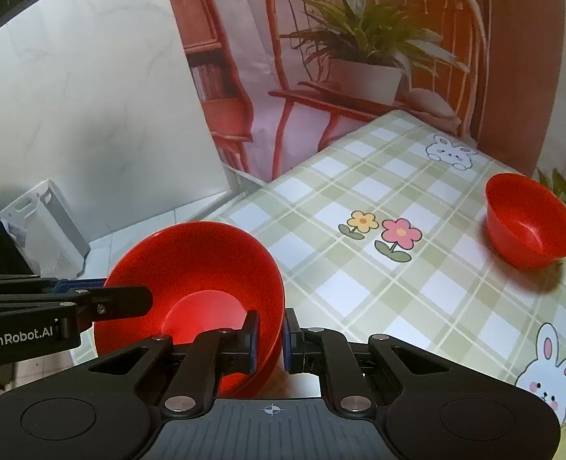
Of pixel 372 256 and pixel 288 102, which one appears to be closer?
pixel 372 256

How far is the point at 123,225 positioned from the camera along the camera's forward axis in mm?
1159

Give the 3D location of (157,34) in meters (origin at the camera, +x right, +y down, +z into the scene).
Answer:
(-0.385, -0.630, 0.740)

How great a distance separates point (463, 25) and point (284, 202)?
37.0 cm

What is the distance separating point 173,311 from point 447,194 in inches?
12.48

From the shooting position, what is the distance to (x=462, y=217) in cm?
29.0

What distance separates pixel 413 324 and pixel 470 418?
0.623ft

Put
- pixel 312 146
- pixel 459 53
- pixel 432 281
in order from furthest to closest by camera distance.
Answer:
pixel 312 146 > pixel 459 53 > pixel 432 281

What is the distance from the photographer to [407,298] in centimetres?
23.5

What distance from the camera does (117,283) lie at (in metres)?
0.16

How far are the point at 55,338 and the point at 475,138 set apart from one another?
1.886 ft

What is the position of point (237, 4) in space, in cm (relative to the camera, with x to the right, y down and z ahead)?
(-9.0, -48.6, 50.3)

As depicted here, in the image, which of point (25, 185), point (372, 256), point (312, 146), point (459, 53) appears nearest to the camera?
point (372, 256)

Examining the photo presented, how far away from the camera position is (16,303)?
0.269 ft

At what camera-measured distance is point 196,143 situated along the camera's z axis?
1.03 meters

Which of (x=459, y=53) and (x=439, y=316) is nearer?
(x=439, y=316)

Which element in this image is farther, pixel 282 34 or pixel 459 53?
pixel 282 34

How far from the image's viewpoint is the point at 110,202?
106.4cm

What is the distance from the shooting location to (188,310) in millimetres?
189

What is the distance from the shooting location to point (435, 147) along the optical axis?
389mm

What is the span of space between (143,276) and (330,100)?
55.3cm

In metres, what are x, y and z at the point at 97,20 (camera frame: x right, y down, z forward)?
(-0.566, -0.674, 0.628)

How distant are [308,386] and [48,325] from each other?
17.6 cm
